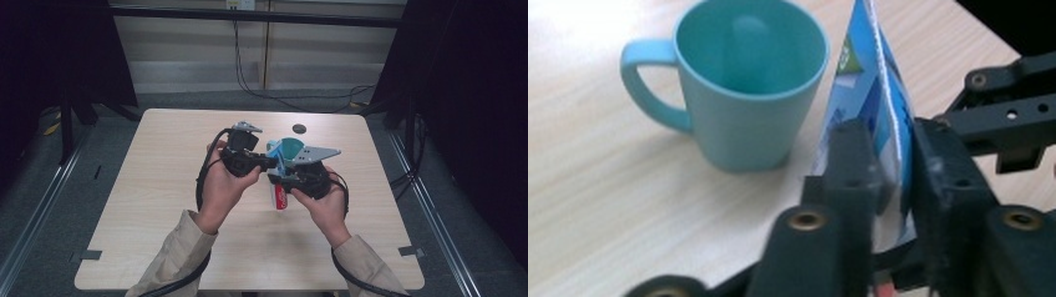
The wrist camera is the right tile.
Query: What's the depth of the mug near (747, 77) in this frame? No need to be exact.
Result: 0.31 m.
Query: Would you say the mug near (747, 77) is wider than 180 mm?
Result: No.
